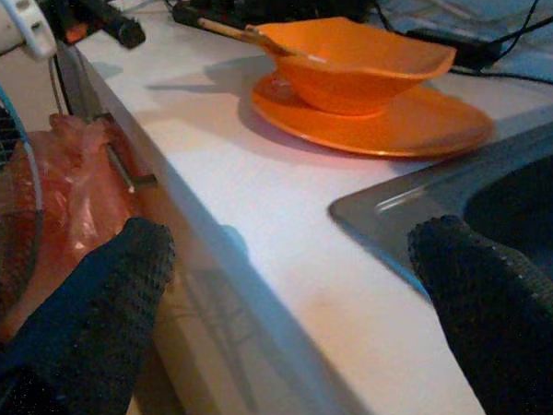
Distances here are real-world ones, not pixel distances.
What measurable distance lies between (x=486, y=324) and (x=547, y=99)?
0.494 metres

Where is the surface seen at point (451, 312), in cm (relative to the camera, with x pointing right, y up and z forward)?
(4.0, -2.4, 8.5)

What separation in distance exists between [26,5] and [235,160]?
0.191m

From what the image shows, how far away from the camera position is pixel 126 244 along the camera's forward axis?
80 mm

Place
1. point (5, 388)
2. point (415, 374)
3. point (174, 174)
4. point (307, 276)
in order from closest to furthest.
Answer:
point (5, 388)
point (415, 374)
point (307, 276)
point (174, 174)

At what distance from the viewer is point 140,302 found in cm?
7.9

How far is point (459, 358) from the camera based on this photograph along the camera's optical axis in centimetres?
8.3

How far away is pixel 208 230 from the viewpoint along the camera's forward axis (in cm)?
24.8

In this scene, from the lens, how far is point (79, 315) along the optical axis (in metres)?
0.060

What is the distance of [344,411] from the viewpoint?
157 mm

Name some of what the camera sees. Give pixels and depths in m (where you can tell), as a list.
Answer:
- orange plate (392, 123): 0.350 m
- fan grille (5, 196): 0.422 m
- stick-like utensil (242, 35)

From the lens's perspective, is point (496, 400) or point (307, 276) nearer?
point (496, 400)

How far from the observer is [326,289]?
19.8 centimetres

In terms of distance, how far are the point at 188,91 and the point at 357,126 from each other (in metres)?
0.192

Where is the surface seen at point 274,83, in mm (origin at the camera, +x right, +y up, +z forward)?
(-3, 131, 388)

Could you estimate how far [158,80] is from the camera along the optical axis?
1.423 ft

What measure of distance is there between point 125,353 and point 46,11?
33.7 cm

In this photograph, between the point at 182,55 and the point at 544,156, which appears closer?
the point at 544,156
